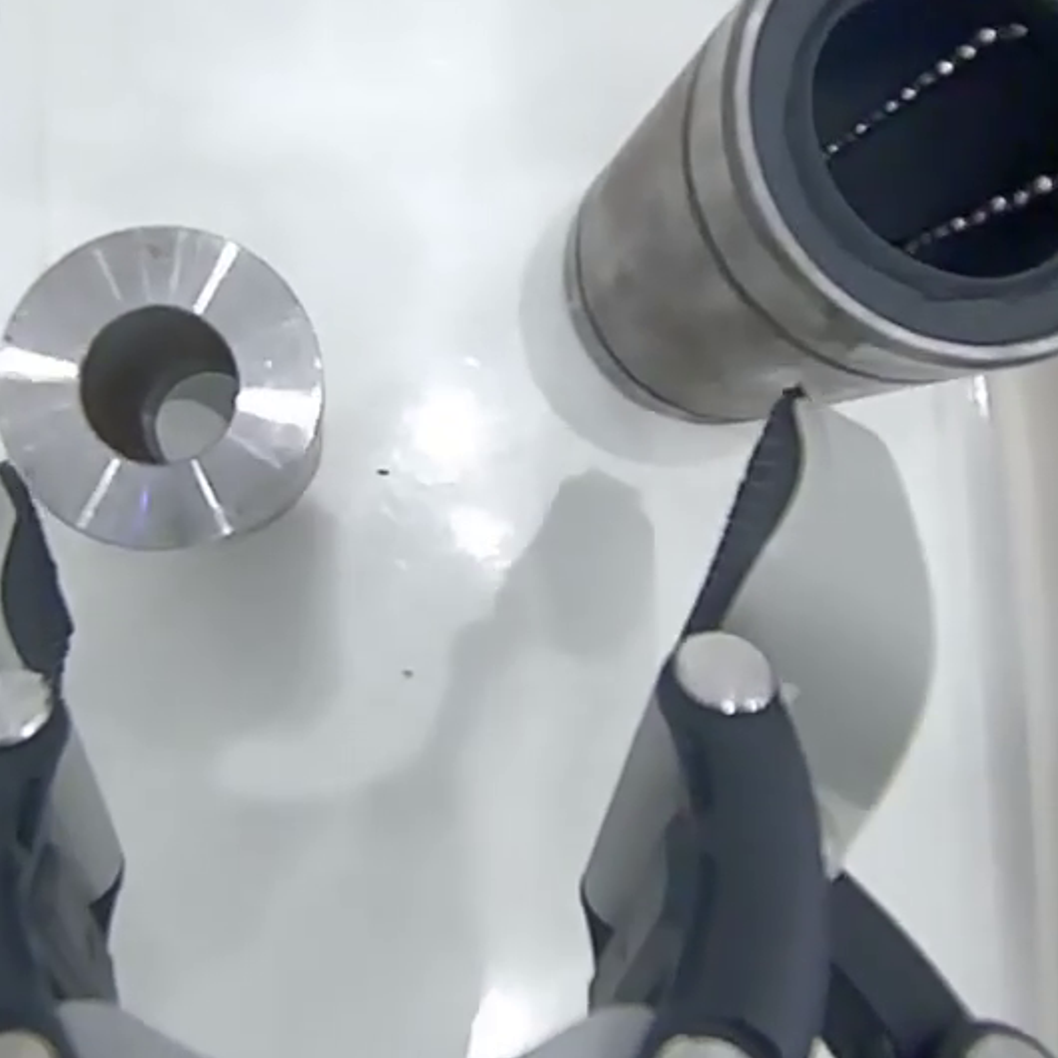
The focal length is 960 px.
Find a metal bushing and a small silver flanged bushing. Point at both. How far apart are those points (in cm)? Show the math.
Metal bushing: at (923, 158), depth: about 11.3 cm
Small silver flanged bushing: at (160, 370), depth: about 11.9 cm
Gap in the image plane: about 9.6 cm
Depth gap = 11.9 - 11.3 = 0.6 cm
Total distance = sqrt(gap in the image plane^2 + depth gap^2) = sqrt(9.6^2 + 0.6^2) = 9.6 cm
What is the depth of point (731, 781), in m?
0.077
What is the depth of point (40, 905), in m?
0.072
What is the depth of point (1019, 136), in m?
0.103
